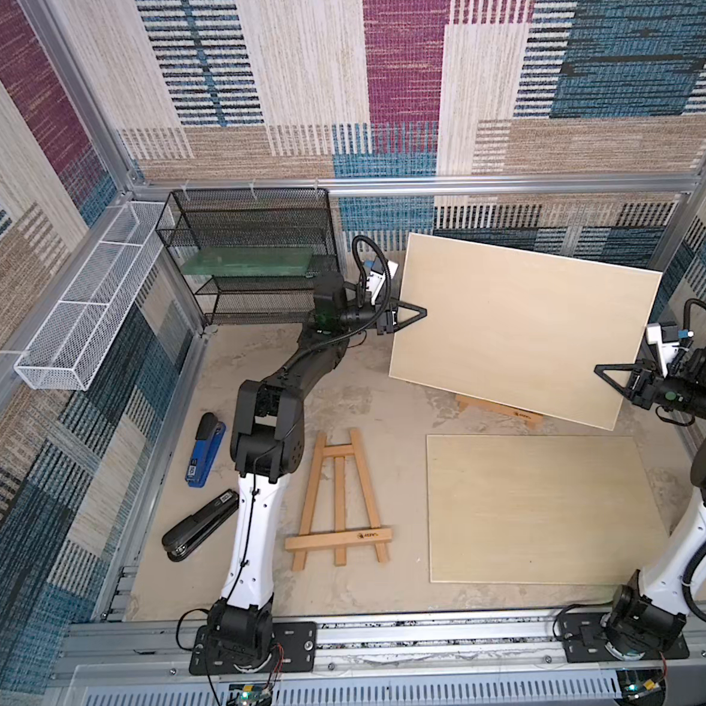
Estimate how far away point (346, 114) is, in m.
0.85
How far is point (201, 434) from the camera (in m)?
0.95
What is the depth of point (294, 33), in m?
0.75
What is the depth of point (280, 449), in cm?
64.5
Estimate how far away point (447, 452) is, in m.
0.98
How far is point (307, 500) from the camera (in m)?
0.89
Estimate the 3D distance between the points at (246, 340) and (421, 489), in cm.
61.2
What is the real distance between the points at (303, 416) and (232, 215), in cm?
60.0
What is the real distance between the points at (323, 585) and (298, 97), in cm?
88.4
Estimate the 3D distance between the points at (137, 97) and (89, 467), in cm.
67.8
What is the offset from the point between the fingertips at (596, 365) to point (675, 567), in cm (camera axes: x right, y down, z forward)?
1.3, 27.1, -22.1
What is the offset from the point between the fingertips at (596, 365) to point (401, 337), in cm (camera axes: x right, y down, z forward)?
-35.9, -5.7, 10.0
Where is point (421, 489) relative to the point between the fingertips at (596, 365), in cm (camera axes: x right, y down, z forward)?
-31.9, 25.3, 8.6
